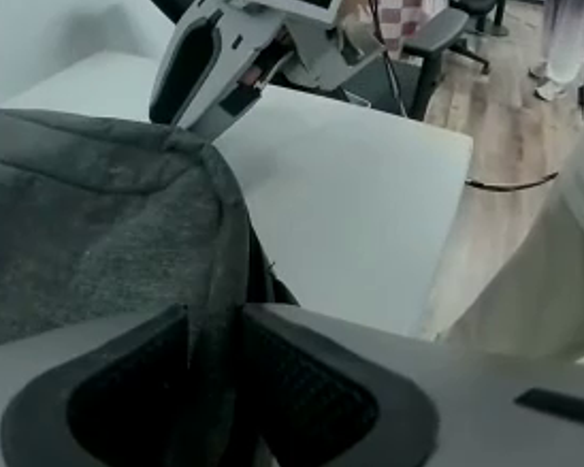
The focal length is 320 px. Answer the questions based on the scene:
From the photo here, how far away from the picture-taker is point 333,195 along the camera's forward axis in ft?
0.772

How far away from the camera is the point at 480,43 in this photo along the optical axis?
1.905 m

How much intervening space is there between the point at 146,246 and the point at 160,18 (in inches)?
35.19

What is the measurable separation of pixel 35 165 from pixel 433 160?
0.295 meters

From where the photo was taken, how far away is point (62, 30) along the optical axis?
0.502m

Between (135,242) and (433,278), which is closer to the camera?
(135,242)

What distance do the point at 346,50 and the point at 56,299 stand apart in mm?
243

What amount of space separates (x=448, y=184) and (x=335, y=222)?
0.096 meters

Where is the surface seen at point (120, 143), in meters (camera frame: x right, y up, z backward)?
(-0.106, 0.053, -0.174)

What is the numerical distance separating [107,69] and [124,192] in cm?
38.4

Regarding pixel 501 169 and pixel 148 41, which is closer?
pixel 148 41

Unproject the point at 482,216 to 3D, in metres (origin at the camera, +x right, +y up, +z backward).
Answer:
(0.688, 0.035, -1.146)

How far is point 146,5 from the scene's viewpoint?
660 millimetres

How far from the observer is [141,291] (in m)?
0.137

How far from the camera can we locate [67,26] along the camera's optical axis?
0.506 metres

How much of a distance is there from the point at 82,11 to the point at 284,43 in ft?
2.322

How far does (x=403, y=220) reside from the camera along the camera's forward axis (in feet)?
0.728

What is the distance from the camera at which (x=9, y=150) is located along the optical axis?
0.166 metres

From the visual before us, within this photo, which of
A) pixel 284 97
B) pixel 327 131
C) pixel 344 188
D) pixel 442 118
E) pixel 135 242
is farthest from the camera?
pixel 442 118

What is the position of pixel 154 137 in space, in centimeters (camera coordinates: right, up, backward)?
(-7.8, 5.3, -16.6)

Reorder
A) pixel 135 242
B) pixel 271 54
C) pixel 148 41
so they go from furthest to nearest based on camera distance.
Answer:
pixel 148 41 → pixel 271 54 → pixel 135 242

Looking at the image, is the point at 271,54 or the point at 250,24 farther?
the point at 271,54

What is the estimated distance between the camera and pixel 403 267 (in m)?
0.202
